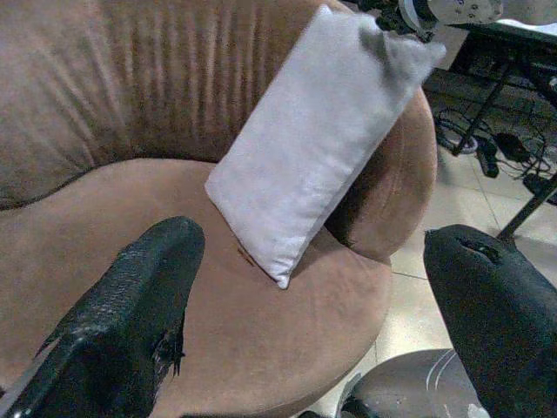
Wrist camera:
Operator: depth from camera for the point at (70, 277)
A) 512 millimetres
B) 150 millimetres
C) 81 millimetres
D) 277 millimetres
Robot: A
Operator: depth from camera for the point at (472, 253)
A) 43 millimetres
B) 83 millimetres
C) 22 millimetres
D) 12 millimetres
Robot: B
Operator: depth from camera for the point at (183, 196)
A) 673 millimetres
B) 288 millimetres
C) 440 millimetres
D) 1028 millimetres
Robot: A
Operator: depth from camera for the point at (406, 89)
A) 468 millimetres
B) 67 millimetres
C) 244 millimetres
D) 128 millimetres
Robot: A
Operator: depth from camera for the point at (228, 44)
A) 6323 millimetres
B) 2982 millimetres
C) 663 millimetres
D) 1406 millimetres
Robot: C
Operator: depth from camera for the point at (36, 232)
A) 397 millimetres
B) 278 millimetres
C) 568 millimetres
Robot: C
